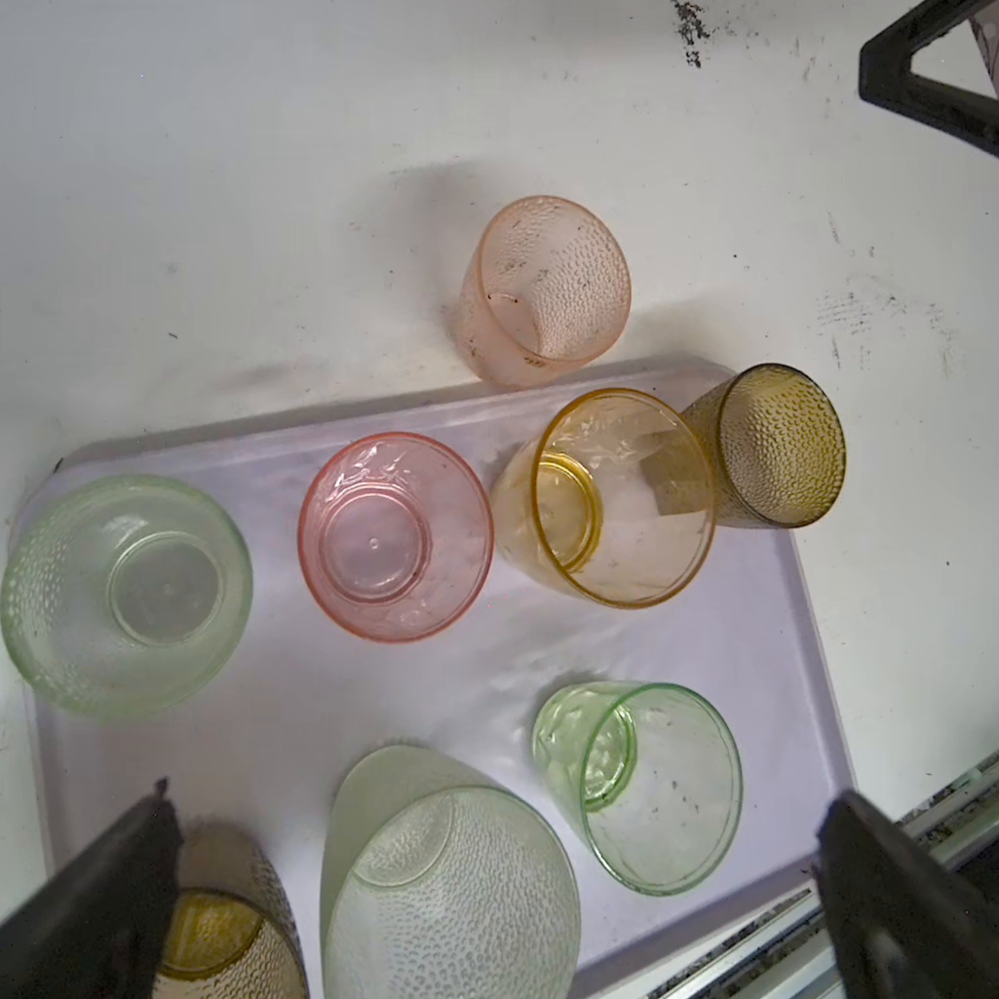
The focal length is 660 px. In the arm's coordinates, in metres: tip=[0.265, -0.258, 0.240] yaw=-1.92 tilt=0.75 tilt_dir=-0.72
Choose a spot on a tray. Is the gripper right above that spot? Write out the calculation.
Tray: at (315, 694)
Where the gripper would land: (332, 679)
Error right in the image ≈ -0.007 m
Error up in the image ≈ -0.006 m
Image right, in the arm's axes = (cos(yaw), sin(yaw)) = (cos(-1.92), sin(-1.92)) = (-0.342, -0.940)
Image up, in the arm's axes = (-sin(yaw), cos(yaw)) = (0.940, -0.342)
Move = error right · image right + error up · image up = -0.007 · (-0.342, -0.940) + (-0.006) · (0.940, -0.342) = (-0.003, 0.009) m
Target = tip + move = (0.265, -0.258) + (-0.003, 0.009) = (0.262, -0.249) m
Length of the move = √((-0.003)² + 0.009²) = 0.009 m
Lined up (within 0.02 m)? 0.009 < 0.02, so yes
